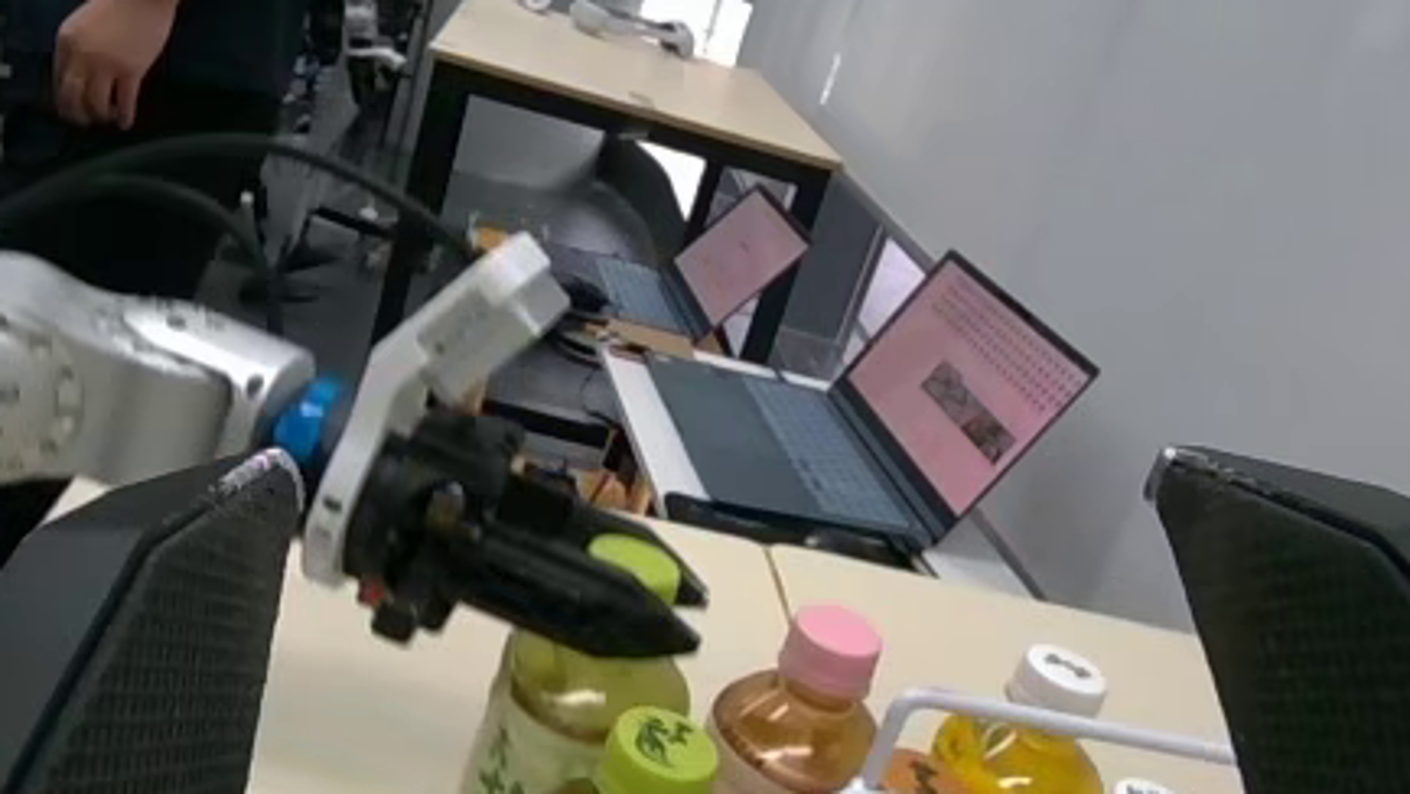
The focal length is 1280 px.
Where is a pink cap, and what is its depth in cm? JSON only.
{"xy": [831, 642], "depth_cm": 39.5}
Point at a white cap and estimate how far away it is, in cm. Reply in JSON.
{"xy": [1056, 681], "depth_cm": 34.4}
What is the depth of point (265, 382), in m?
0.369
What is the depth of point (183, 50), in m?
1.057
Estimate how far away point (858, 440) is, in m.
1.209
